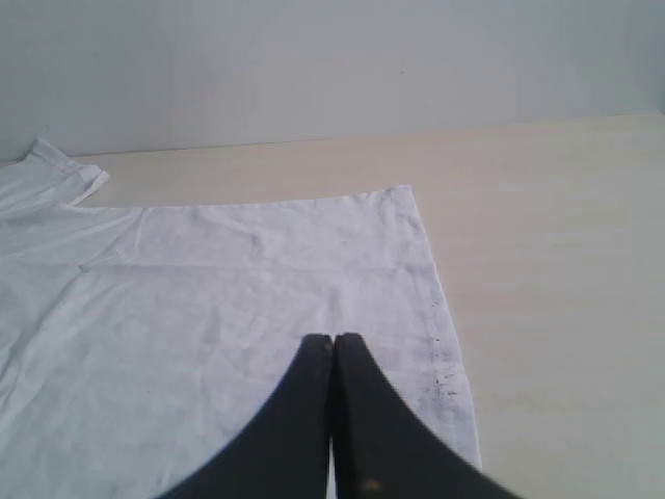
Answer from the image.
Estimate how far from the lens the surface at column 637, row 359 is. [centimeters] Round it. -> 33 centimeters
What's the camera's distance to the surface at column 269, row 455? [centimeters] Round it. -> 7 centimeters
Can you tell how far the surface at column 604, row 322 is from the camera? [centimeters] Round it. -> 36 centimeters
What's the camera depth reading for the surface at column 127, row 398? [centimeters] Round it. -> 34 centimeters
